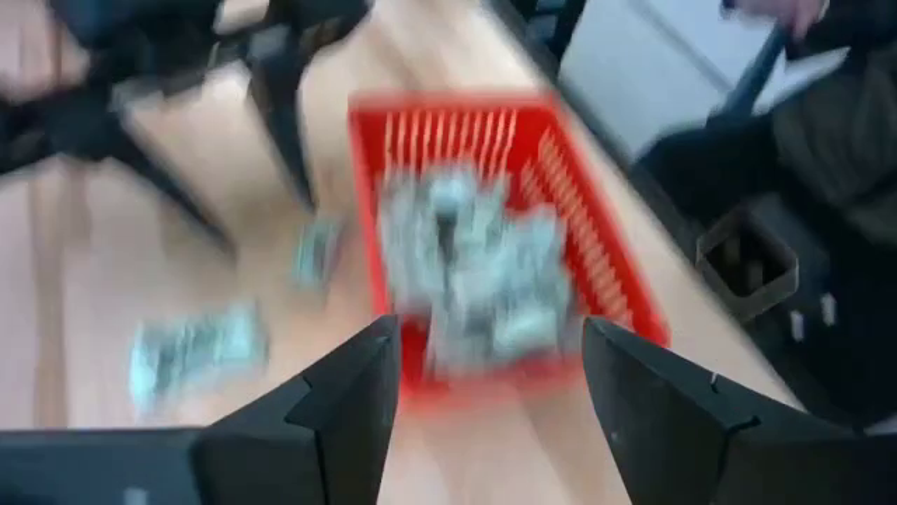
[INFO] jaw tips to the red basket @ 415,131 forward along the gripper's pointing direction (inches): 6.0
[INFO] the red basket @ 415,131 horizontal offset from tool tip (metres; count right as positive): -0.030
